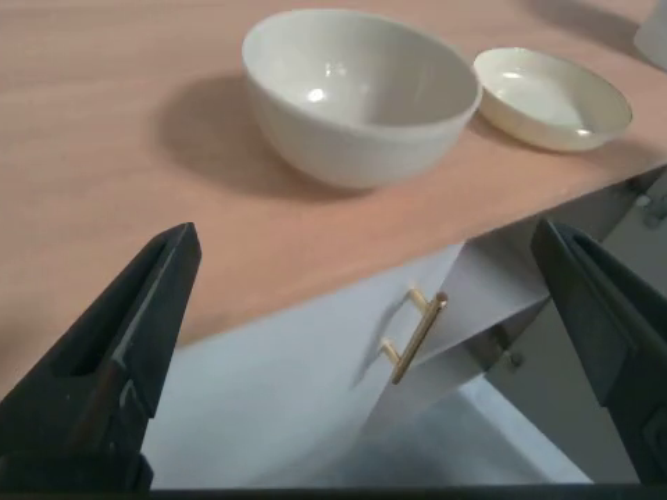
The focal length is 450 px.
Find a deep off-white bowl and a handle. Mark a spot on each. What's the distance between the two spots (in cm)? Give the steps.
Deep off-white bowl: pixel (366, 90), depth ≈ 32.6 cm
Handle: pixel (430, 307), depth ≈ 36.3 cm
Difference across the image ≈ 16.9 cm
Depth difference = 36.3 - 32.6 = 3.7 cm
Distance = √(difference across the image² + depth difference²) = √(16.9² + 3.7²) = 17.3 cm
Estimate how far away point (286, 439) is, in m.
0.490
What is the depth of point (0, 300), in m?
0.191
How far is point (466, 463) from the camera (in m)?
0.973
